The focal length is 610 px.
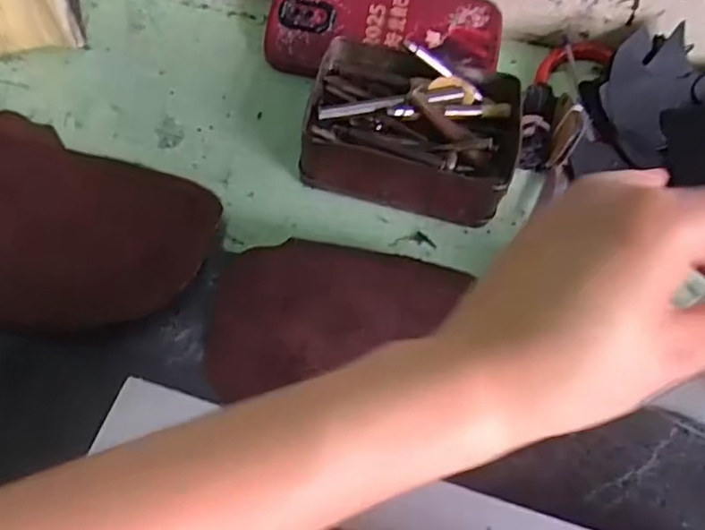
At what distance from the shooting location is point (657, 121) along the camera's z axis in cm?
40.6

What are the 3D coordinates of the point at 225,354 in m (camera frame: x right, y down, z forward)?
(-0.063, 0.045, 0.305)

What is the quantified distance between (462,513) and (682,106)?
0.321m

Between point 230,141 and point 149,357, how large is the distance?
0.530ft

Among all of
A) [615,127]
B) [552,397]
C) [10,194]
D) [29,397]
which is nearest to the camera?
[552,397]

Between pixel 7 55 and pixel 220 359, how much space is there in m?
0.274

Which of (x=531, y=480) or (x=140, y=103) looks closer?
(x=531, y=480)

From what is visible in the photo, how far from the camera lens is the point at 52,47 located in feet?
1.372

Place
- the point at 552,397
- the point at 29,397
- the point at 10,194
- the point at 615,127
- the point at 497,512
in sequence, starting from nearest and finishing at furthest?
the point at 552,397 < the point at 497,512 < the point at 29,397 < the point at 10,194 < the point at 615,127

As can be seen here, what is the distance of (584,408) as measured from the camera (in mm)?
191

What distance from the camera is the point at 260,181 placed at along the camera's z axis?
38.8cm

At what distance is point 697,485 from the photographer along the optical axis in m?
0.294

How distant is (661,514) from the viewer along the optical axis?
28.5 cm

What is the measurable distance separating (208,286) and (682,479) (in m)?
0.252

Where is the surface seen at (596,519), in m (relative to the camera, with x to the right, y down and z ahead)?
(0.111, 0.116, 0.281)

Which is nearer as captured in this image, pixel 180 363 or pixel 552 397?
pixel 552 397

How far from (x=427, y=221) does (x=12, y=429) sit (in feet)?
0.810

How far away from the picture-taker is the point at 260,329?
31.2 cm

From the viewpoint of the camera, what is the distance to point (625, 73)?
0.404 meters

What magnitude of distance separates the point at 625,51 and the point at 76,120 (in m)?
0.361

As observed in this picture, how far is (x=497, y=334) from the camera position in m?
0.190

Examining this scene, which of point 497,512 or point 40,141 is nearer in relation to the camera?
point 497,512

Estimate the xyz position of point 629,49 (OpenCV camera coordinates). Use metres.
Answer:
(0.182, -0.142, 0.405)
